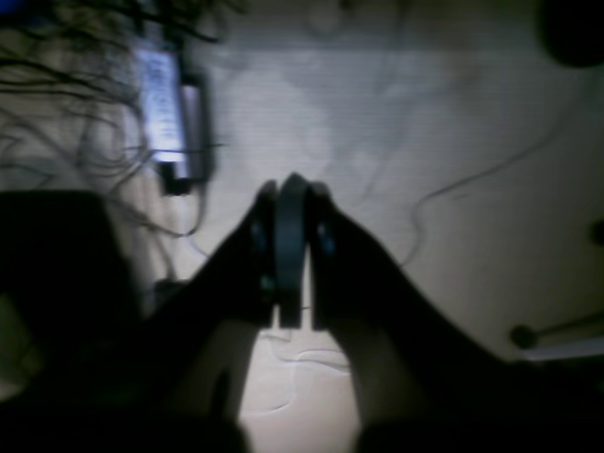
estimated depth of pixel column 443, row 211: 27.8 cm
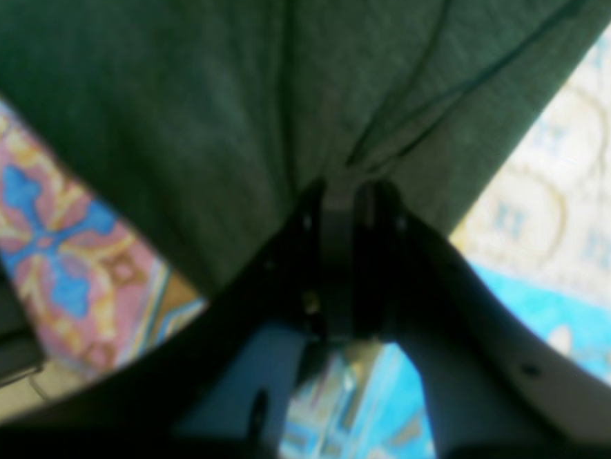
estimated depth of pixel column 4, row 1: 14.3 cm
